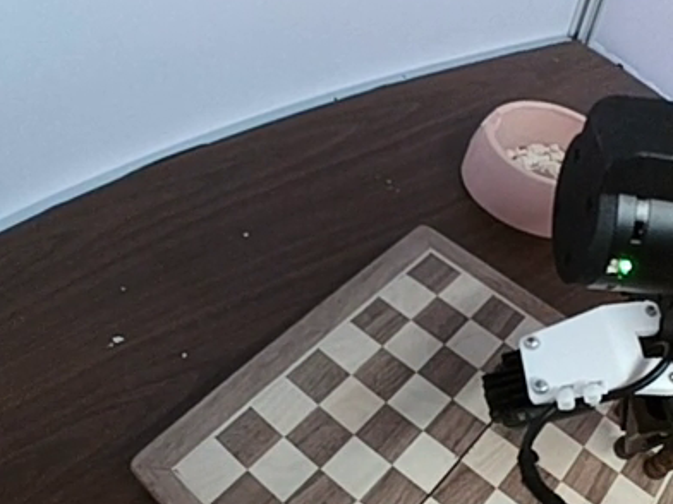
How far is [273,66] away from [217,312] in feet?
0.95

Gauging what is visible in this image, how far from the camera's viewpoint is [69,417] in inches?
14.38

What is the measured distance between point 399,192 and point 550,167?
0.15m

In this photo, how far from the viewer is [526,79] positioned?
2.265ft

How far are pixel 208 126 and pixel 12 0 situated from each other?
0.24 metres

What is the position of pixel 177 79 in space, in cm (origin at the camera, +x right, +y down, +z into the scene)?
(-15.8, -16.7, 53.7)

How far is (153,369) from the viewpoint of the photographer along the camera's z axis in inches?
15.55

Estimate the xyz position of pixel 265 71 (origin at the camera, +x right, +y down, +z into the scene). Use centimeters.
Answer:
(-7.8, -19.0, 59.0)

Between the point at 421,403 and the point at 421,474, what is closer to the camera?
the point at 421,474

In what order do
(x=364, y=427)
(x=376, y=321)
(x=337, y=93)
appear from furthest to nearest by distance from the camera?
(x=337, y=93)
(x=376, y=321)
(x=364, y=427)

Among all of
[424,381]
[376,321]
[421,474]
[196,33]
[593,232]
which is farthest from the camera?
[196,33]

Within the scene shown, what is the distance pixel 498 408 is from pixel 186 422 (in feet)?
0.64

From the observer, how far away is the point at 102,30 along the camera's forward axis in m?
0.46

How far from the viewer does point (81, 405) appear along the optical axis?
0.37 meters

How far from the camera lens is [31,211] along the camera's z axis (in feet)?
1.64

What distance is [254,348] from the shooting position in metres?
0.41

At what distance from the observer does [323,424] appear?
1.130ft

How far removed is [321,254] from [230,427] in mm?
176

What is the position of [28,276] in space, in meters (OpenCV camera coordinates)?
(-0.263, 0.017, 0.447)

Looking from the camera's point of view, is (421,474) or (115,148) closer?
(421,474)

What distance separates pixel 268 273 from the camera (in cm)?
45.7

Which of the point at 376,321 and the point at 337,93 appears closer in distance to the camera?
the point at 376,321

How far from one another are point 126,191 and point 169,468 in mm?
288
